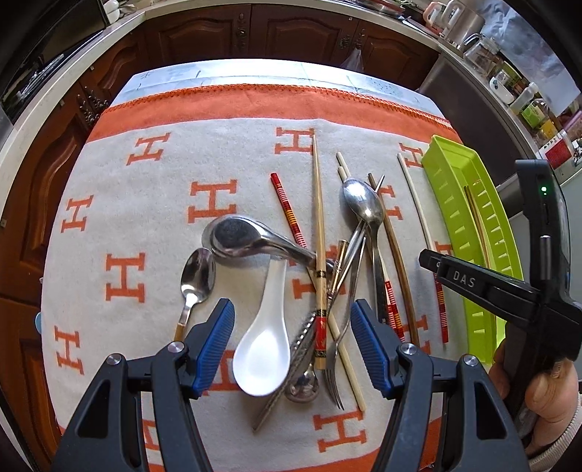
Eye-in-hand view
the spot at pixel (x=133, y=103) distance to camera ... 23.8 centimeters
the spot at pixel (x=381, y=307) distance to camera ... 18.1 centimeters
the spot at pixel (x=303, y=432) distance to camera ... 13.5 centimeters
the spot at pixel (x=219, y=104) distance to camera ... 25.2 centimeters
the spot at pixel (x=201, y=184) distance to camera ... 20.4 centimeters
